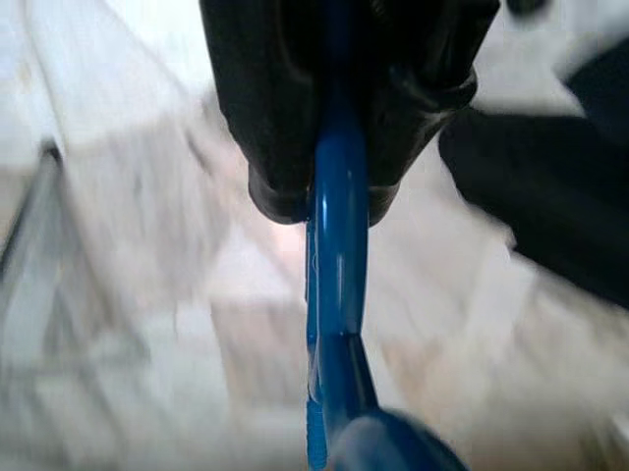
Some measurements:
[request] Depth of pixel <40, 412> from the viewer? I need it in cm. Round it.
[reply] Approximately 84 centimetres.
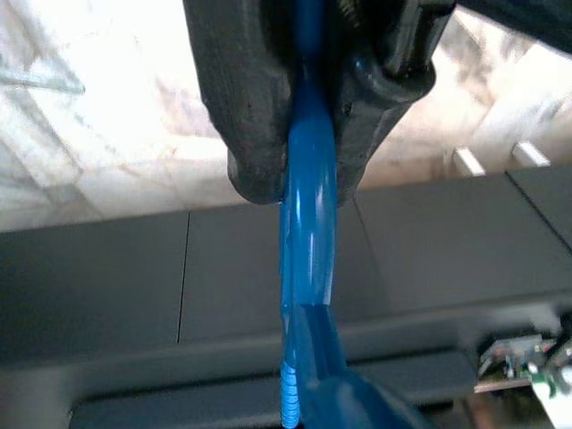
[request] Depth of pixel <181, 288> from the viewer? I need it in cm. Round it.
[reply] Approximately 69 centimetres.
